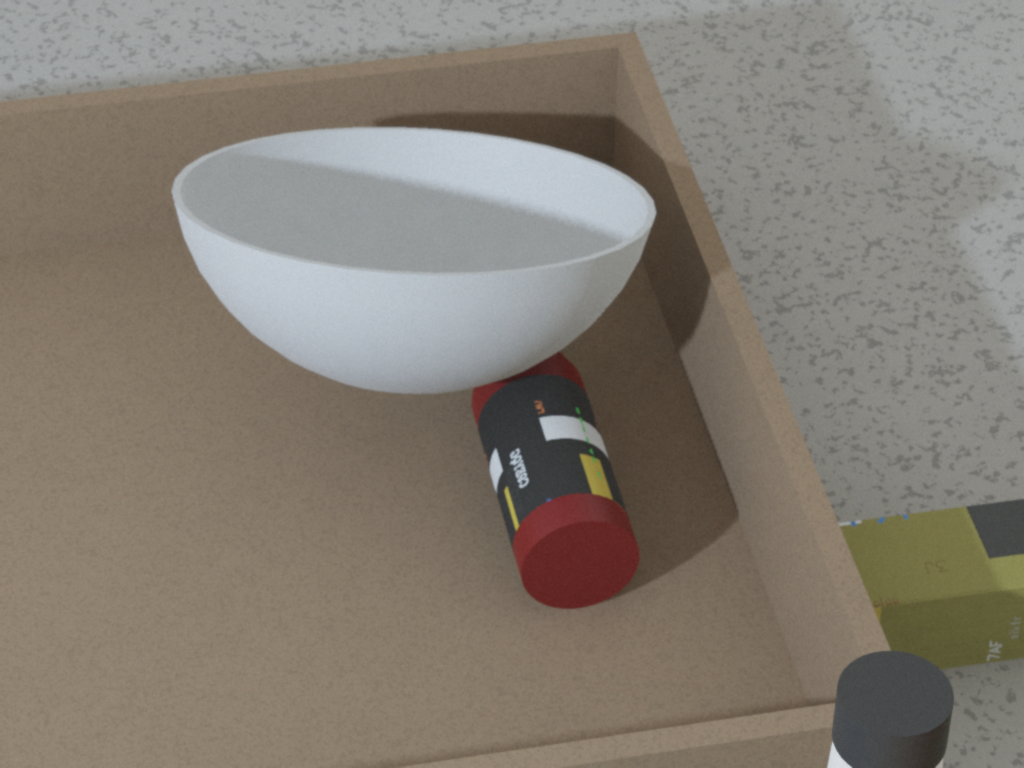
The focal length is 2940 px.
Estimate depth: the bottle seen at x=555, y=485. 1082 mm
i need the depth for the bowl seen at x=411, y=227 1189 mm
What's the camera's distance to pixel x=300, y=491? 1143 mm
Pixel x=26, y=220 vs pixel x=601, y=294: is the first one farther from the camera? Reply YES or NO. YES
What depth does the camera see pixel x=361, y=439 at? 1166 mm
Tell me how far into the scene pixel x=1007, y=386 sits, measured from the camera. 1198 mm
